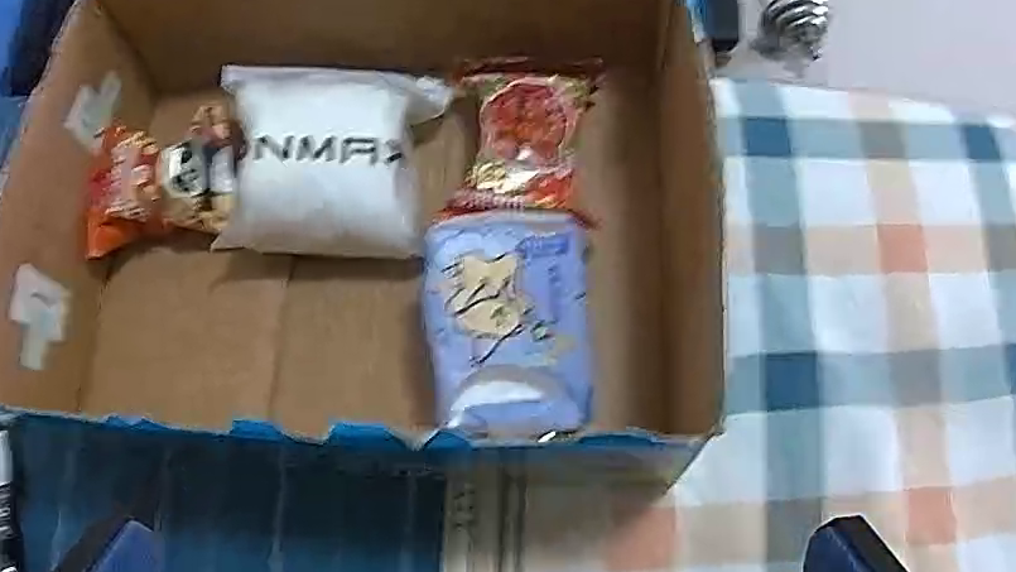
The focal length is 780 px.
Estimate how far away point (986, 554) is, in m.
0.313
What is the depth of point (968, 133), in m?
0.411
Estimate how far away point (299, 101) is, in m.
0.390
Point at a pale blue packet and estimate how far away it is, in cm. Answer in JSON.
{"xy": [505, 326], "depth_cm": 34.1}
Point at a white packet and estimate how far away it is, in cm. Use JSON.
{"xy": [328, 181], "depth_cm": 37.8}
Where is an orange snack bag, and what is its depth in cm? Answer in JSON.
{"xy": [158, 187], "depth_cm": 39.5}
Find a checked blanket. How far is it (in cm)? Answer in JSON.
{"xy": [890, 326], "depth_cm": 36.9}
